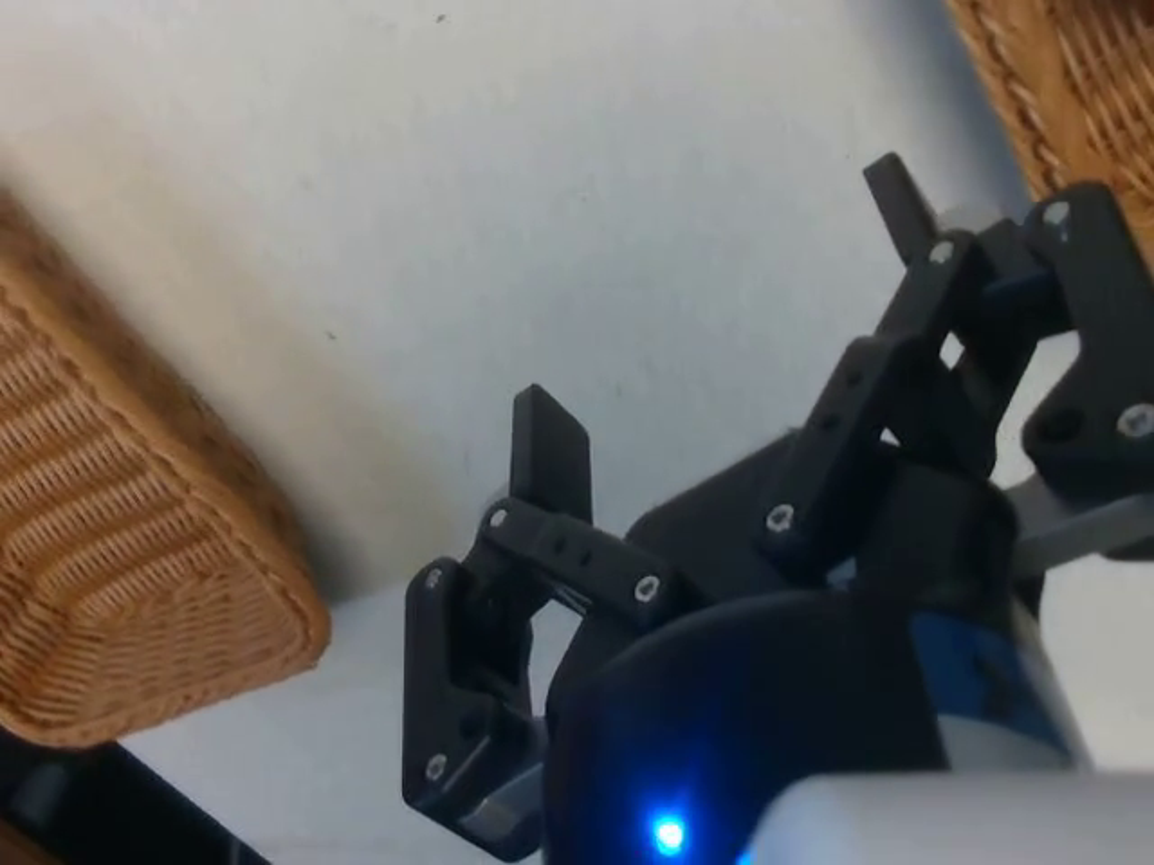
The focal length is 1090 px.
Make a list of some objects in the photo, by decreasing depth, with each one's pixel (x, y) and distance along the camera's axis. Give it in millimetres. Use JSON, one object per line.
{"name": "brown wicker basket", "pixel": [152, 572], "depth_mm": 550}
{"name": "brown wicker basket", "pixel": [1070, 81], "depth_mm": 375}

